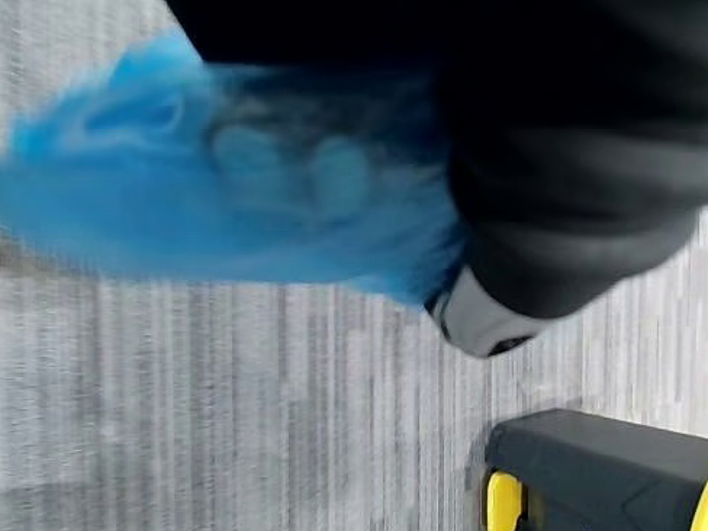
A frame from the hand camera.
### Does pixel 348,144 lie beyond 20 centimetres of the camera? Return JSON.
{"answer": false}

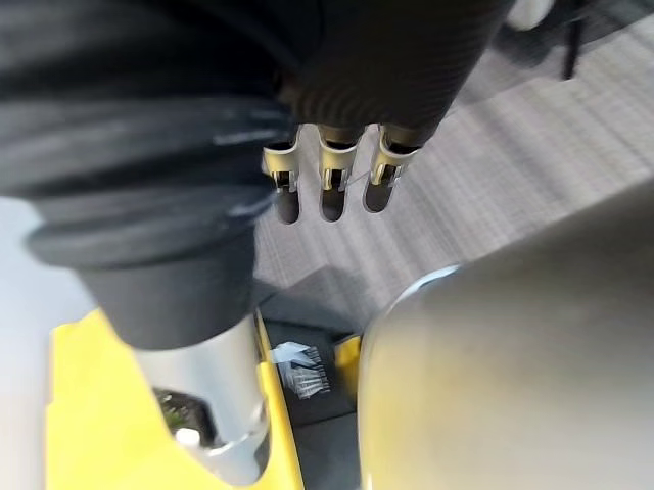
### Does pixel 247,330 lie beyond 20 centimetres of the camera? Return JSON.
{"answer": false}

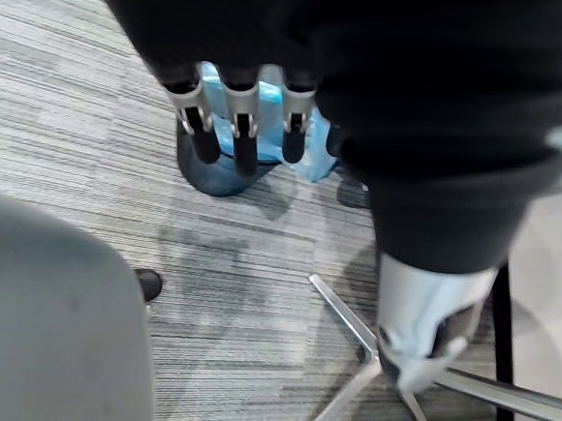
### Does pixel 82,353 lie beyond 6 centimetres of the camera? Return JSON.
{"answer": true}

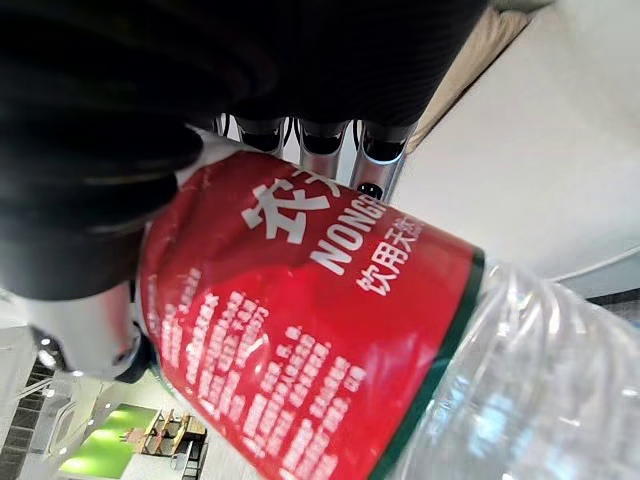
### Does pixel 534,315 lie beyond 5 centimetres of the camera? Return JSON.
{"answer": true}

